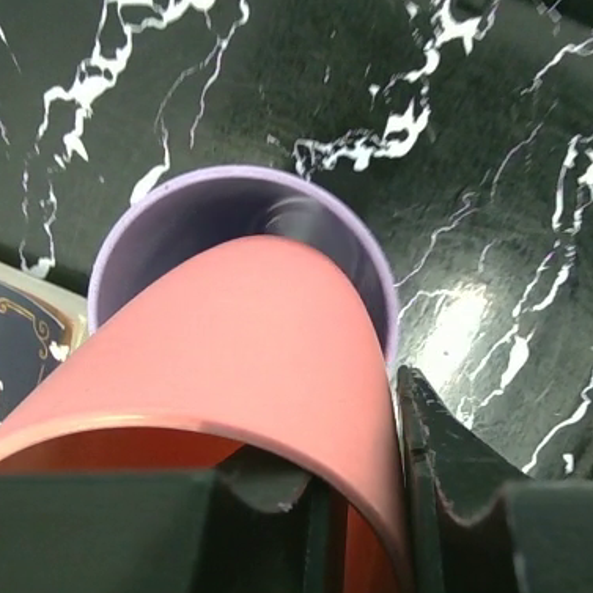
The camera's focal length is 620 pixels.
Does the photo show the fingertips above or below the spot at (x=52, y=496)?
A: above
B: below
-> A
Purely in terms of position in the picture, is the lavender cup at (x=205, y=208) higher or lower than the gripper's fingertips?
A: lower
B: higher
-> B
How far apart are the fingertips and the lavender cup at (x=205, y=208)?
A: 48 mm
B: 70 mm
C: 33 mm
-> B
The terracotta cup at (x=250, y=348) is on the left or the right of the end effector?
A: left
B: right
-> A
